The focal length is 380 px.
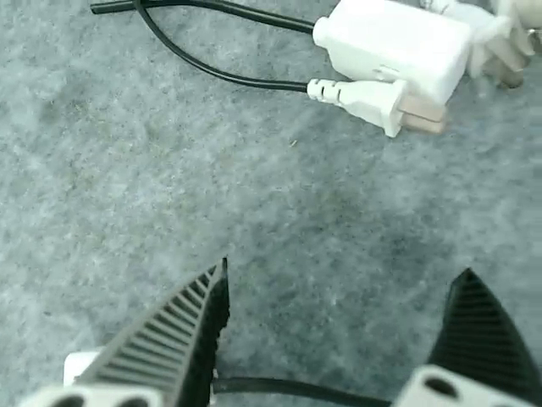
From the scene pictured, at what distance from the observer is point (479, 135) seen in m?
0.144

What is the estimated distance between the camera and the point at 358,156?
15.3 centimetres

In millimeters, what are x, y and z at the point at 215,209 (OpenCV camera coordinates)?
(-23, 2, 164)

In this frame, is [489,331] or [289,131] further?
[289,131]

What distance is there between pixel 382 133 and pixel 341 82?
0.026 meters

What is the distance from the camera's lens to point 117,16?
202 mm

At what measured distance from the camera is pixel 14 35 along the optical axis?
0.723ft

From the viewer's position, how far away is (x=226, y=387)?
14.2 cm

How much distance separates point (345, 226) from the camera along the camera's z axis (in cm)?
14.9

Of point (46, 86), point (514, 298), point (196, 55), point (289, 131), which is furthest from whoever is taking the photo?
point (46, 86)

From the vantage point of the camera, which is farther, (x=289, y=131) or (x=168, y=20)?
(x=168, y=20)

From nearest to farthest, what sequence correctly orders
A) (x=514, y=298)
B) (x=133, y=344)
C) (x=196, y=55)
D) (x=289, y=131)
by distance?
1. (x=133, y=344)
2. (x=514, y=298)
3. (x=289, y=131)
4. (x=196, y=55)

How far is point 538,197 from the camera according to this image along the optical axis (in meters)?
0.134

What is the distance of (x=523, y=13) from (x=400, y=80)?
0.049 m

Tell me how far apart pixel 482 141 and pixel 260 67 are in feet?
0.317

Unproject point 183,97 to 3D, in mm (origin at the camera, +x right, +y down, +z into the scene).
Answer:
(-40, -51, 181)

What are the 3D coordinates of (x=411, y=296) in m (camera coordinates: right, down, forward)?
(0.051, 0.033, 0.137)

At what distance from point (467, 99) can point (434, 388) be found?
11.6cm

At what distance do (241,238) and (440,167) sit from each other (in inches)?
3.24

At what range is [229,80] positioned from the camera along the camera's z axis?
0.574 ft

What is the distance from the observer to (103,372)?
78 millimetres

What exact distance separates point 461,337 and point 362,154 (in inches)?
3.25

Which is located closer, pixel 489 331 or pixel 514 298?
pixel 489 331
